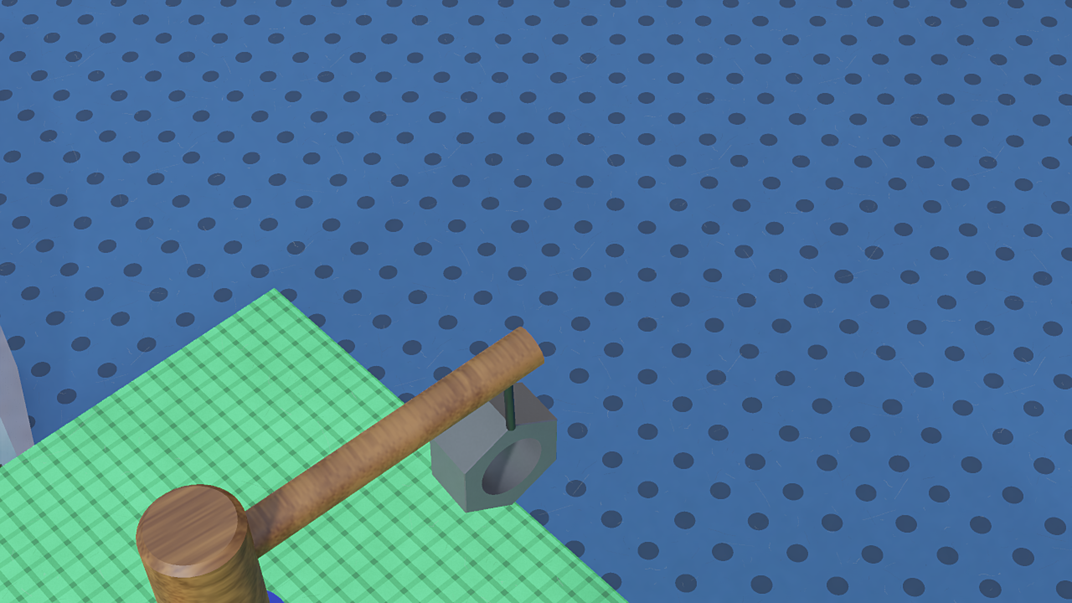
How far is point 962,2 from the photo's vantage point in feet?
7.807

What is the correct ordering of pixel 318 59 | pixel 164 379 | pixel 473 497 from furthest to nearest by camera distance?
1. pixel 318 59
2. pixel 164 379
3. pixel 473 497

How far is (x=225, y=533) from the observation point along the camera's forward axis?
1.370 ft

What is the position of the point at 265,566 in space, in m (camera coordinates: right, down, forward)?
(-0.155, 0.152, 1.004)

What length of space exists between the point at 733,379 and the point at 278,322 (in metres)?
0.927

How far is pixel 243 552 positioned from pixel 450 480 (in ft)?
0.282

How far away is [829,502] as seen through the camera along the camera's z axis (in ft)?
6.079

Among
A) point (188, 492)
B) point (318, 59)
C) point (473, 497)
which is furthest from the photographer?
point (318, 59)

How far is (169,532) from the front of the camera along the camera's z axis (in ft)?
1.372

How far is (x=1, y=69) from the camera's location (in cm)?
234.7

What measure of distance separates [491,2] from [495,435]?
1979 mm

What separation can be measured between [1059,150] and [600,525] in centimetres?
80.1

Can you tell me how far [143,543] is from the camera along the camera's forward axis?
16.40 inches

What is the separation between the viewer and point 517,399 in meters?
0.492

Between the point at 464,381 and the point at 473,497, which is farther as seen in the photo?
the point at 473,497

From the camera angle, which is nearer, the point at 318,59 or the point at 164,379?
the point at 164,379

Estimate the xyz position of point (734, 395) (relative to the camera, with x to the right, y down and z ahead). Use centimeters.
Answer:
(22.1, 10.5, 194.9)

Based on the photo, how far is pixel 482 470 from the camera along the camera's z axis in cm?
48.4

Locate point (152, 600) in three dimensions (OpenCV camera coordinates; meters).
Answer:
(-0.217, 0.169, 0.992)

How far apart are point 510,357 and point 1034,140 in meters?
1.871

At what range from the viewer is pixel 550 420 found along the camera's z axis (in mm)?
491

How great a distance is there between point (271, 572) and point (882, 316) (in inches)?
45.80

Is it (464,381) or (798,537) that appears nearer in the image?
(464,381)
